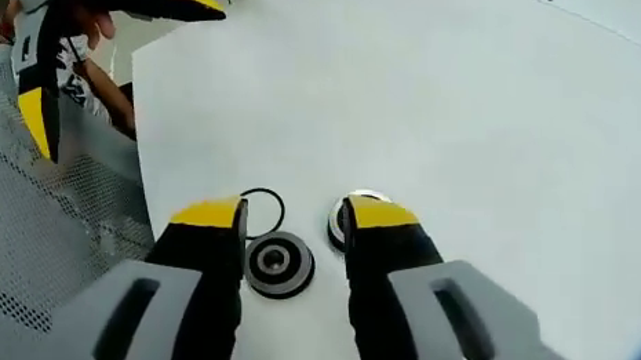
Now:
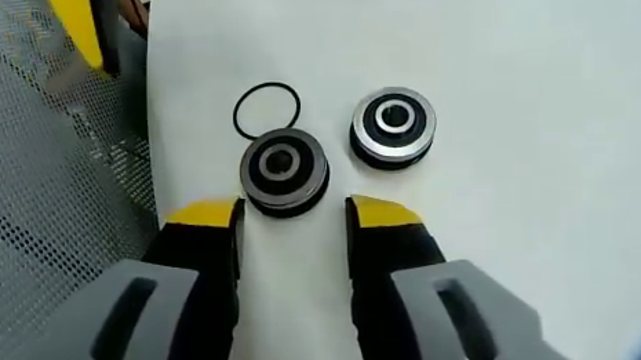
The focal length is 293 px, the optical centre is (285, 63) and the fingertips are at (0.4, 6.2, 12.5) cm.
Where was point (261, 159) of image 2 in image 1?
[258, 257]
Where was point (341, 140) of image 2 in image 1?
[320, 234]
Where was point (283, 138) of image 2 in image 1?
[274, 240]
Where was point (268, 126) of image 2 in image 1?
[260, 228]
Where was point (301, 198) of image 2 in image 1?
[294, 285]
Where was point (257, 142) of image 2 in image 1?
[253, 243]
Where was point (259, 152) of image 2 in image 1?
[256, 252]
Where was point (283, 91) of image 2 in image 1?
[268, 196]
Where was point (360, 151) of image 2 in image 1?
[337, 242]
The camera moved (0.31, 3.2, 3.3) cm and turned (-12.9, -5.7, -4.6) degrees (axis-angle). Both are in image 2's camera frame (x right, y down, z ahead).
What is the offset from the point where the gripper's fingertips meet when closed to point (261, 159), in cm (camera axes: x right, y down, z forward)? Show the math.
Same point in image 1: (258, 257)
Lens distortion: too large to triangulate
Estimated depth ≈ 13.2 cm
Right of the camera ≈ -1.1 cm
Down from the camera ≈ 4.5 cm
Offset = (right, down, depth) − fingertips = (-1.1, 4.5, 13.2) − (0.4, 6.2, 12.5) = (-1.5, -1.7, 0.7) cm
Would the fingertips close on that exact spot? maybe
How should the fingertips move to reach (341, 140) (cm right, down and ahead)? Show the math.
Same point in image 1: (320, 234)
Lens distortion: too large to triangulate
Estimated depth ≈ 15.1 cm
Right of the camera ≈ 3.0 cm
Down from the camera ≈ 4.1 cm
Offset = (right, down, depth) − fingertips = (3.0, 4.1, 15.1) − (0.4, 6.2, 12.5) = (2.6, -2.1, 2.6) cm
Would the fingertips close on that exact spot? no
